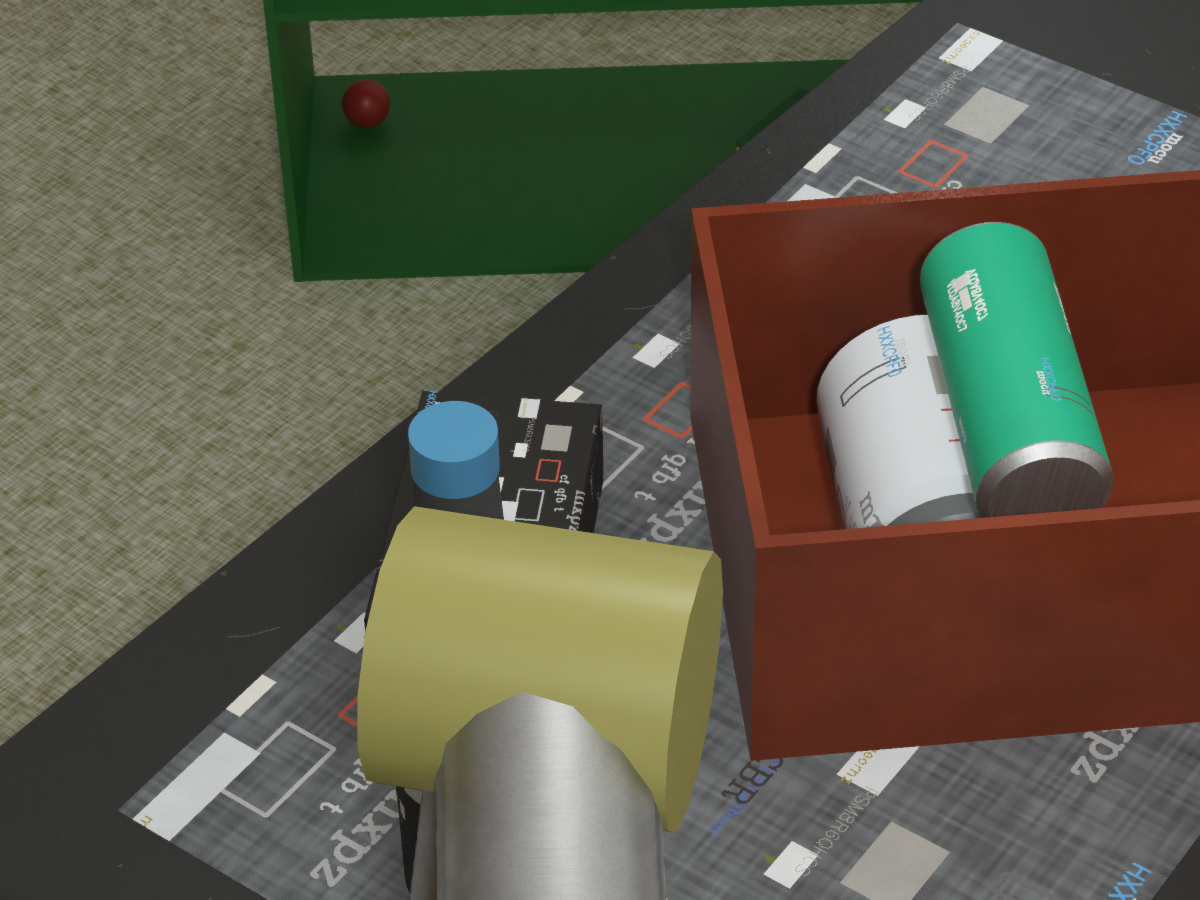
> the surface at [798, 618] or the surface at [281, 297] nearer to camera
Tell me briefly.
The surface at [798, 618] is closer.
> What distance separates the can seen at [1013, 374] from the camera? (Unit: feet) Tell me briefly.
Somewhere near 4.0 feet.
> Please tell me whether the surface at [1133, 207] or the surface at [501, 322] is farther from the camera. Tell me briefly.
the surface at [501, 322]
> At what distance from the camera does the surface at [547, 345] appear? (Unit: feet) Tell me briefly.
It's about 4.7 feet away.
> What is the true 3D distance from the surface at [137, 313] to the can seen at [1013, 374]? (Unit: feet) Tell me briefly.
Around 5.0 feet, point to point.
